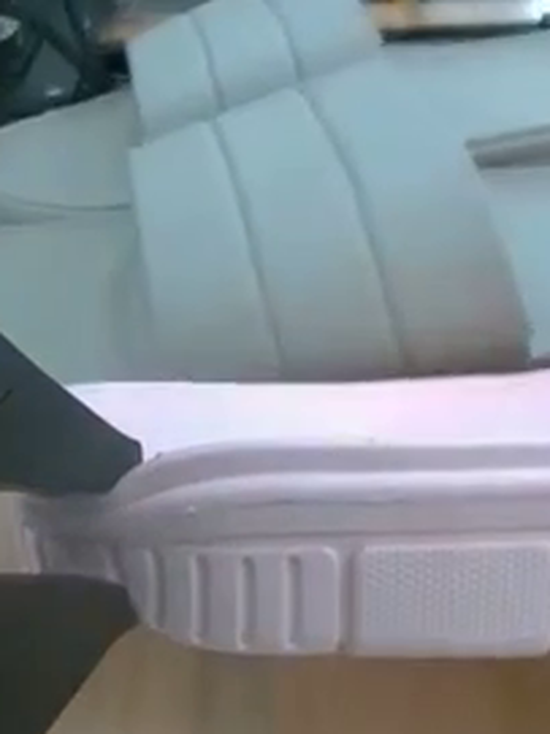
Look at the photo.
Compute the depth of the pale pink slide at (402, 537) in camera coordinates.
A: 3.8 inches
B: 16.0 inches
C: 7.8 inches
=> A
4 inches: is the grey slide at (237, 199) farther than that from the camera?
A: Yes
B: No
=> A
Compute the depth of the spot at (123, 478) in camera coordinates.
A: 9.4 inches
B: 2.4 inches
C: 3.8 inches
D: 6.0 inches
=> C
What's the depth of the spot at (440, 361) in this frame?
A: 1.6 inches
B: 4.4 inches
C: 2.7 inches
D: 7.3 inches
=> D
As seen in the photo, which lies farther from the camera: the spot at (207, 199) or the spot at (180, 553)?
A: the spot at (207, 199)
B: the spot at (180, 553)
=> A
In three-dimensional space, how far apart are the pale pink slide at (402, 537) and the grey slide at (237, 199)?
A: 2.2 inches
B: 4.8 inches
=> B
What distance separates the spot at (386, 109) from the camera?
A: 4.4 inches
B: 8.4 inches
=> B
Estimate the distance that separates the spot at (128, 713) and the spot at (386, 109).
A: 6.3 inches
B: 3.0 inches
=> A
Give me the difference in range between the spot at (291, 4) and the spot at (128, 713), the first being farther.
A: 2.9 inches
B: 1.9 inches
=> A
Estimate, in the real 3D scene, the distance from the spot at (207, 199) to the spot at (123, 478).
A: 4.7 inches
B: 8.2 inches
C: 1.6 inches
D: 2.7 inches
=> A
